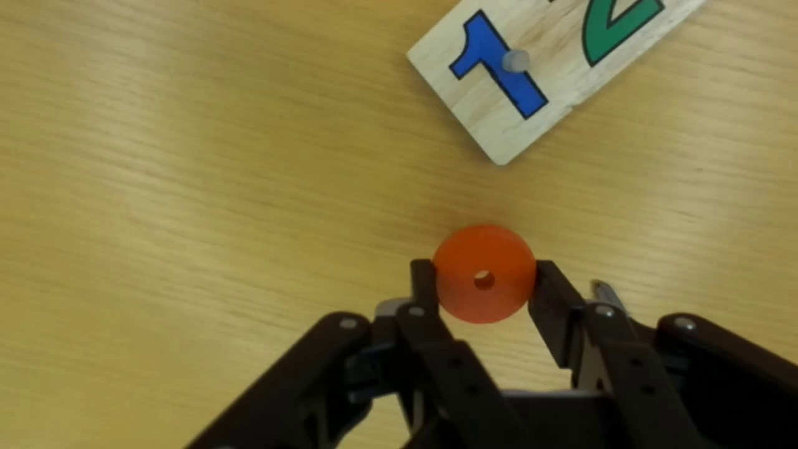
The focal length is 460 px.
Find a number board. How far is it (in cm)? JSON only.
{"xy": [580, 36], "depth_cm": 15.3}
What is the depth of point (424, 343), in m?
0.107
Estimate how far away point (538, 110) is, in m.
0.161
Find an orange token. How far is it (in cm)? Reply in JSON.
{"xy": [483, 259], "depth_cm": 15.7}
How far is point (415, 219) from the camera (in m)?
0.188
